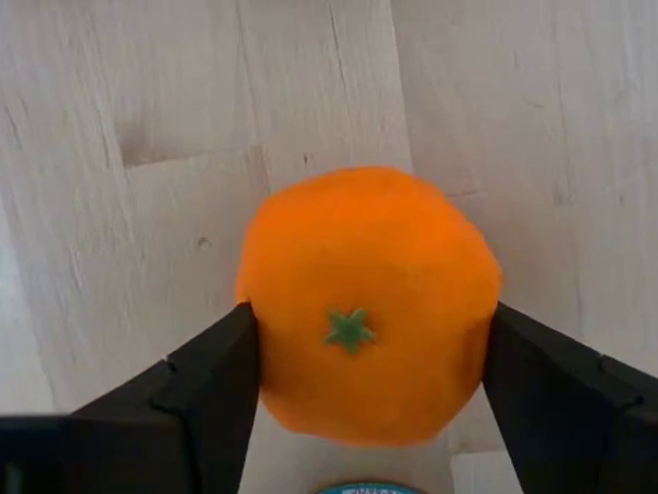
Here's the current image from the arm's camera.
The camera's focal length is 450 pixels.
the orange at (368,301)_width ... 5.7cm.
